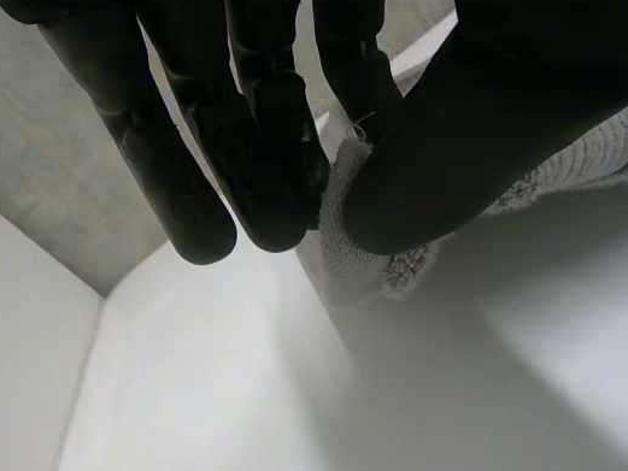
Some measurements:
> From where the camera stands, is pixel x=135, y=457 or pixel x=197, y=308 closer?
Pixel x=135, y=457.
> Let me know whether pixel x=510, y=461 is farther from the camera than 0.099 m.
Yes.
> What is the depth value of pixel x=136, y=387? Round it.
Approx. 0.39 m.
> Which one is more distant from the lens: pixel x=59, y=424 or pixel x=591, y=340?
Pixel x=59, y=424.
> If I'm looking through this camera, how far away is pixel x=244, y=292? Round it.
Approx. 0.39 m.
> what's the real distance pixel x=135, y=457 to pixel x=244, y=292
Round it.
Approx. 0.14 m.
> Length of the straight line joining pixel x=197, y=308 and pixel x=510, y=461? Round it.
Approx. 0.31 m.
